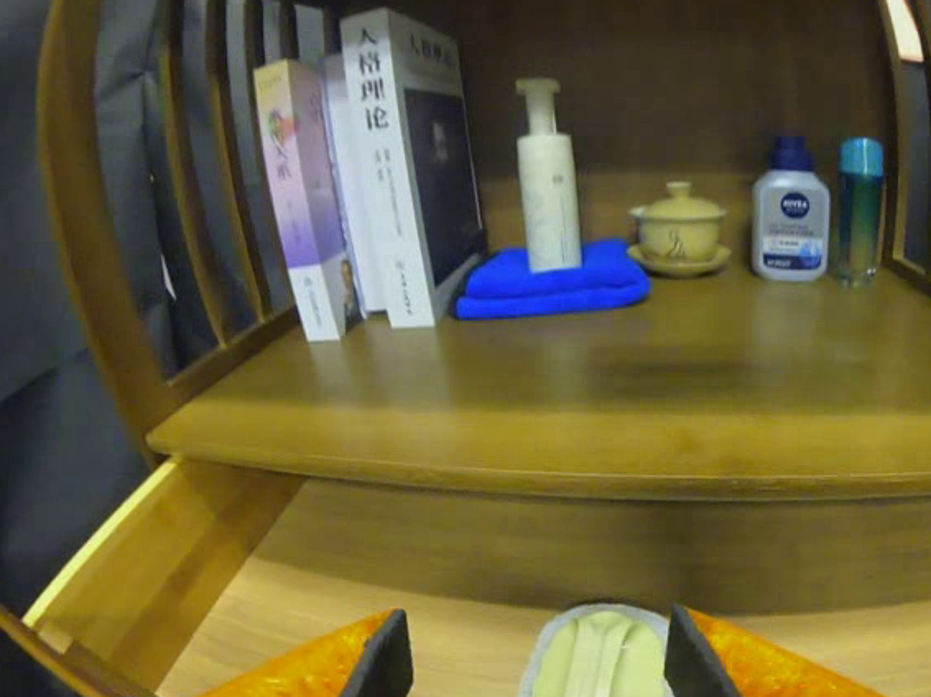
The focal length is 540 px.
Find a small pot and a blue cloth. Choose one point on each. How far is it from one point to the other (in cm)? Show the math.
Small pot: pixel (676, 224), depth ≈ 37.4 cm
Blue cloth: pixel (596, 285), depth ≈ 35.4 cm
Difference in the image plane ≈ 9.0 cm
Depth difference = 37.4 - 35.4 = 2.0 cm
Distance = √(difference in the image plane² + depth difference²) = √(9.0² + 2.0²) = 9.2 cm
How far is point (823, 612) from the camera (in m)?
0.247
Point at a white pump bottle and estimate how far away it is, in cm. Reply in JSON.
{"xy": [545, 145], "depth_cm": 35.3}
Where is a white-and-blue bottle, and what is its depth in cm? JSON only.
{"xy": [793, 216], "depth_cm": 35.6}
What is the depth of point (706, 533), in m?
0.315
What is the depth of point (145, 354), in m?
0.252
